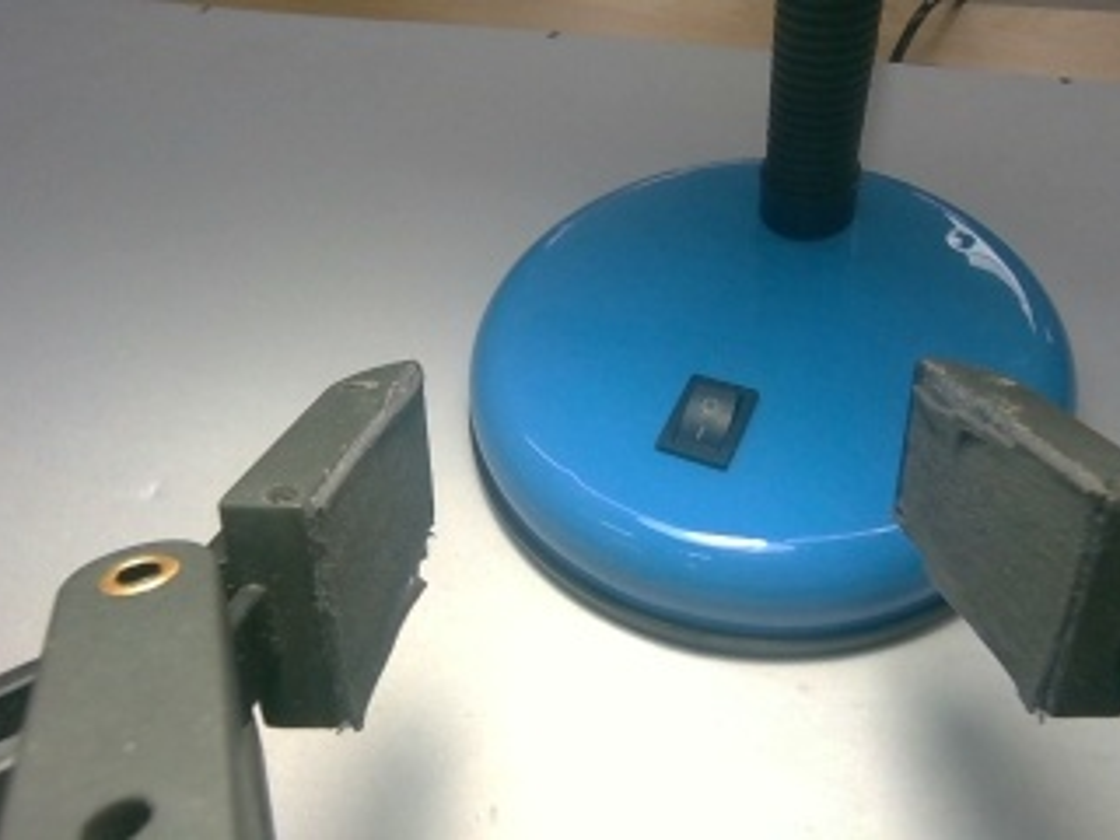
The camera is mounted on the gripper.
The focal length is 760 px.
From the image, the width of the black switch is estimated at 0.014 metres.
